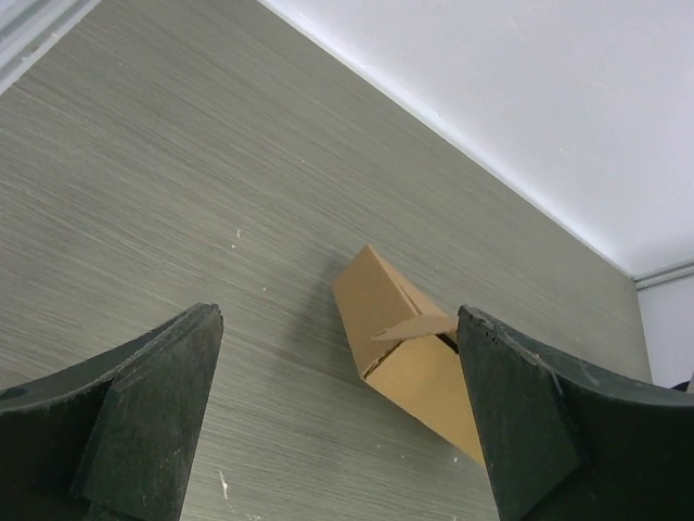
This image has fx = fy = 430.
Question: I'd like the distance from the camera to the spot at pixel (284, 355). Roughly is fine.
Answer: 44 cm

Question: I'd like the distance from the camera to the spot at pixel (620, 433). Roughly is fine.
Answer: 6 cm

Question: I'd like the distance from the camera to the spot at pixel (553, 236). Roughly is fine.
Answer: 83 cm

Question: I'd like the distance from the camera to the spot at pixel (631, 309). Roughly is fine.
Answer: 91 cm

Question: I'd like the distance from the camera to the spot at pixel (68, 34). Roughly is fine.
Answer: 44 cm

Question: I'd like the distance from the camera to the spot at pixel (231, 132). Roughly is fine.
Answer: 50 cm

